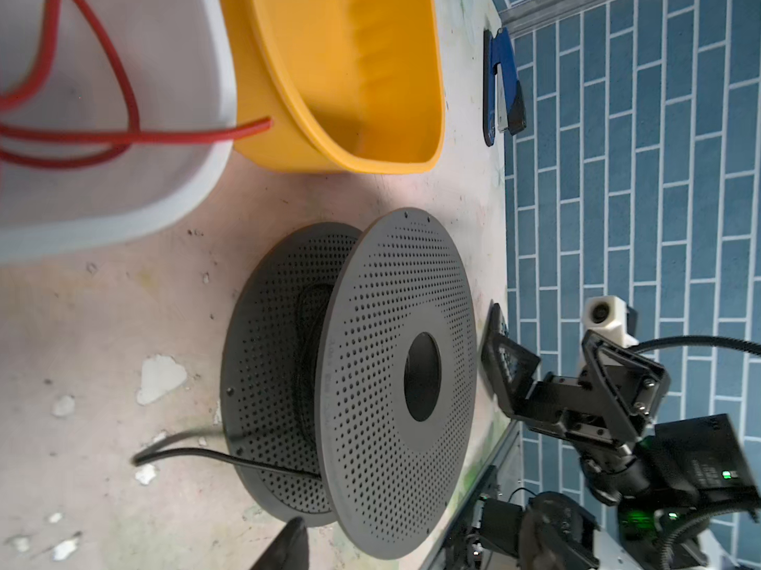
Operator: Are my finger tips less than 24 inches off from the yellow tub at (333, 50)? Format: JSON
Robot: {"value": true}
